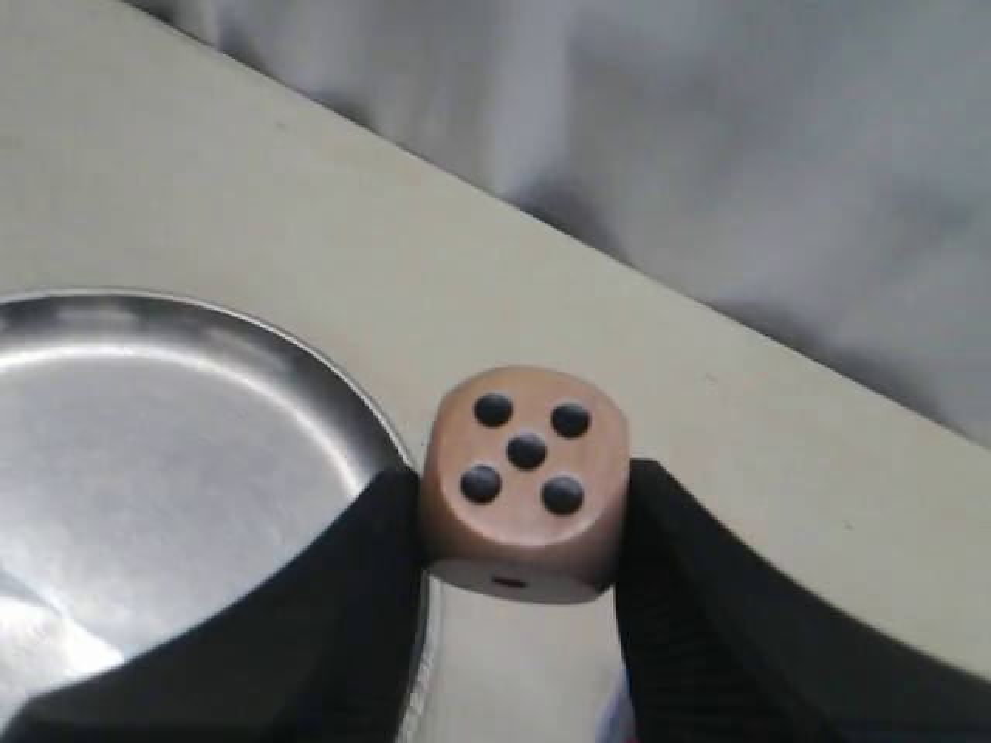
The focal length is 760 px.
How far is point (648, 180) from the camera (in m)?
0.385
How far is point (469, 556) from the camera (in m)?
0.102
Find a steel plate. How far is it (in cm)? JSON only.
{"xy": [141, 466], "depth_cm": 30.1}
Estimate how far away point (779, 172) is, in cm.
35.2
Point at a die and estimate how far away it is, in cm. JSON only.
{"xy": [525, 496], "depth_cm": 10.4}
